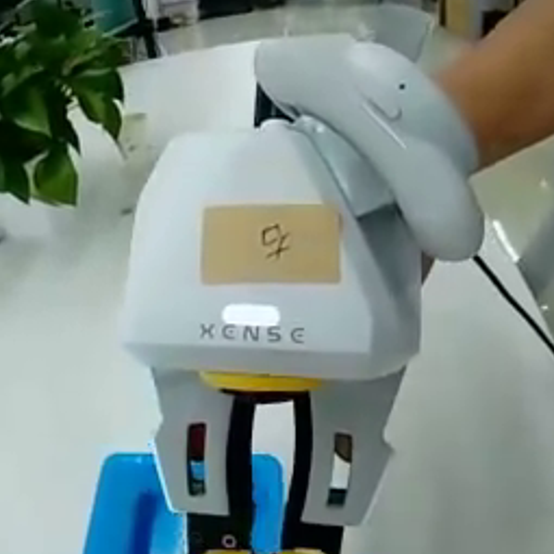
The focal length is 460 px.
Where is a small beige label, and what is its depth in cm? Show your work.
Pixel: (255, 244)
Endpoints: (203, 244), (340, 244)
Apparent size = 340 − 203 = 137 px
True size ≈ 2.5 cm
Distance from the camera = focal length × true size ÷ apparent size = 460 × 2.5 ÷ 137 = 8.4 cm
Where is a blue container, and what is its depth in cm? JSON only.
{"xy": [137, 539], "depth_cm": 30.3}
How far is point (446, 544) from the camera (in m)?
0.27
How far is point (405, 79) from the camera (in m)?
0.07
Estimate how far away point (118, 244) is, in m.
0.57
